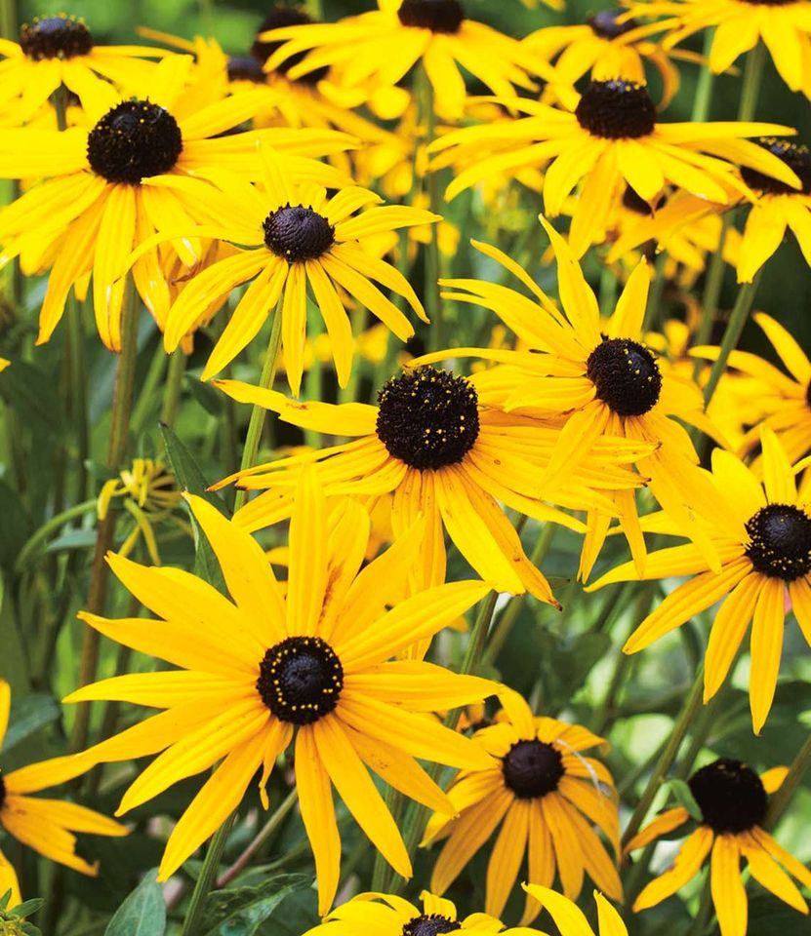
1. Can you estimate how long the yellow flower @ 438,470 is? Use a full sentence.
At full length, the yellow flower @ 438,470 measures close to 2.5 inches.
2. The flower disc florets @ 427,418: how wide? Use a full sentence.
A gripper closing on the flower disc florets @ 427,418 needs an opening of about 0.6 inches.
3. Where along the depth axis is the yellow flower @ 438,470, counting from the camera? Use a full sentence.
The yellow flower @ 438,470 lies at roughly 13.0 inches from the camera.
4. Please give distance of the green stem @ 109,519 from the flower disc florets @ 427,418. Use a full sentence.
The real-world distance between the green stem @ 109,519 and the flower disc florets @ 427,418 is approximately 3.5 inches.
